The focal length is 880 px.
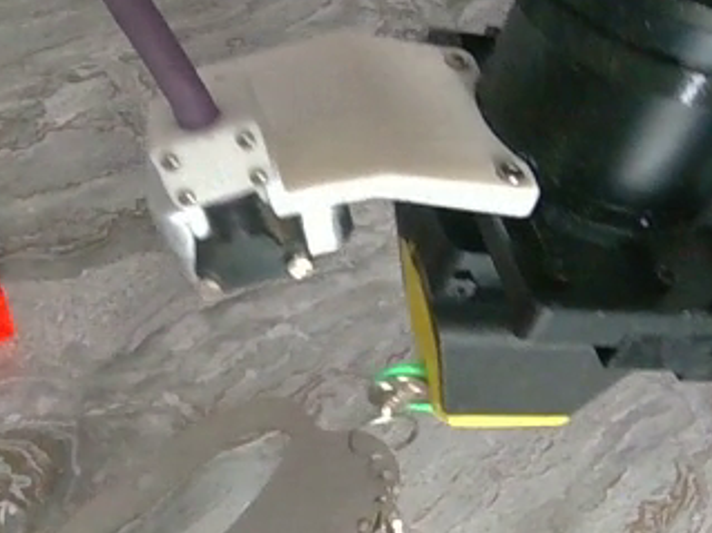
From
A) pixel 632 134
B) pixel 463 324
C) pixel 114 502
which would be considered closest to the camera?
pixel 632 134

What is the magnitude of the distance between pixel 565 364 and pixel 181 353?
8.29 inches

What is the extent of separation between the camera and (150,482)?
338mm

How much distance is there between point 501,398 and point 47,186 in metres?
0.319

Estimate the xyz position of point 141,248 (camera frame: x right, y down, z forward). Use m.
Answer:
(-0.107, -0.009, 0.430)

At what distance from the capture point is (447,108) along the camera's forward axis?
0.186 metres

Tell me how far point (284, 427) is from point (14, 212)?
0.193 metres

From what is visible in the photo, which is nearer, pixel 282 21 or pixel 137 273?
pixel 137 273

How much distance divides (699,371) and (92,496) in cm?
23.4

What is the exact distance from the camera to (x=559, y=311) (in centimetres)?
16.2

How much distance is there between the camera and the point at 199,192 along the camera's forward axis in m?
0.157

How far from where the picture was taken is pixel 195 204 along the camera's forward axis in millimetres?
159

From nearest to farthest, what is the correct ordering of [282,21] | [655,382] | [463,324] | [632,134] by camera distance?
[632,134] < [463,324] < [655,382] < [282,21]

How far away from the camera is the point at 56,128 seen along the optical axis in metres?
0.497

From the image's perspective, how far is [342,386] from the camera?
0.378 metres

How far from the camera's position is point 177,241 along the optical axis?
0.173 m

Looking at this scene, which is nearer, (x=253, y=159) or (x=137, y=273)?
(x=253, y=159)

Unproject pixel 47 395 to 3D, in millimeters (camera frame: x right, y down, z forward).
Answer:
(-130, 55, 362)

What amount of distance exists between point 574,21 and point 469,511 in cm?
22.5

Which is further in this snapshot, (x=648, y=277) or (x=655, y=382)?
(x=655, y=382)

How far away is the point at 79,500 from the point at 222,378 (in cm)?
7.9

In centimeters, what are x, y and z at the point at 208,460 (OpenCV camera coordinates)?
(-5.9, 7.7, 34.7)

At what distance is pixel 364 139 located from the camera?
6.86 inches
